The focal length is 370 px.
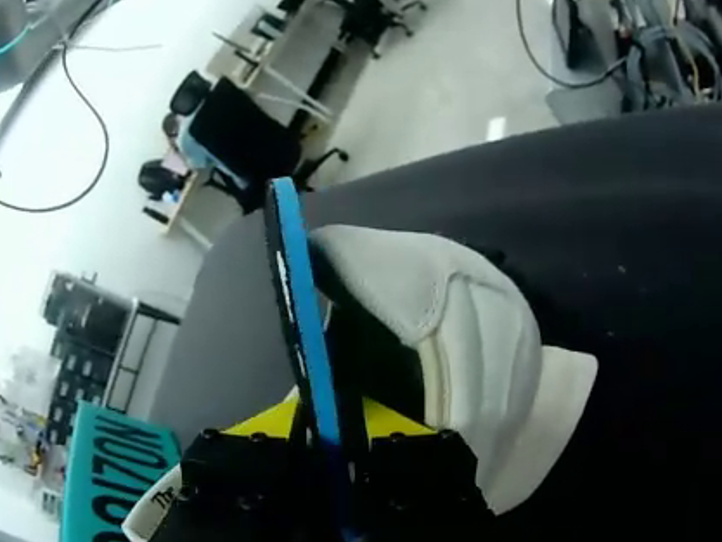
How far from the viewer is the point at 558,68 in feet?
2.397

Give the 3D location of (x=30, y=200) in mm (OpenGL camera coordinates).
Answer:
(-2552, 537, -1929)

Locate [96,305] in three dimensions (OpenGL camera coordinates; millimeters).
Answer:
(-1793, -252, -2010)

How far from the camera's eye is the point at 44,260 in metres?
2.027

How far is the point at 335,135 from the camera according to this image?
8.433 feet

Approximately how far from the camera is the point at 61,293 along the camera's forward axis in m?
1.869

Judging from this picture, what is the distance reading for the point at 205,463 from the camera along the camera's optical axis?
0.076 meters

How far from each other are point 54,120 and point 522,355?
3368 millimetres

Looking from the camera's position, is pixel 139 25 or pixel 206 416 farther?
pixel 139 25

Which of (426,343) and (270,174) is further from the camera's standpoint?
(270,174)

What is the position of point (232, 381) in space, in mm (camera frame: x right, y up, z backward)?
(-147, -130, -393)

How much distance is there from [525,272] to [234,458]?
16.2 centimetres

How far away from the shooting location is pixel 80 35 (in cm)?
198.7

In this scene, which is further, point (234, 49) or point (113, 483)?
point (234, 49)

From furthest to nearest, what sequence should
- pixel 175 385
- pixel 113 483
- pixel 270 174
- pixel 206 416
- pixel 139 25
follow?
pixel 139 25 → pixel 270 174 → pixel 175 385 → pixel 206 416 → pixel 113 483

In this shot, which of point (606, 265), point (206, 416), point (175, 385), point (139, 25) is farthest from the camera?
point (139, 25)

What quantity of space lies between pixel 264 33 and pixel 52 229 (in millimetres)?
2404

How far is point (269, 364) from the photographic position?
1.125 ft

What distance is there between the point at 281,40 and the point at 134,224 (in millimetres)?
1928

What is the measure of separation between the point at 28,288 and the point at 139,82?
1.947 m

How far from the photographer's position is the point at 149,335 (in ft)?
8.496

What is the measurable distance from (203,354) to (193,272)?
8.385 feet

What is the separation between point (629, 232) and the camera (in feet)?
0.459
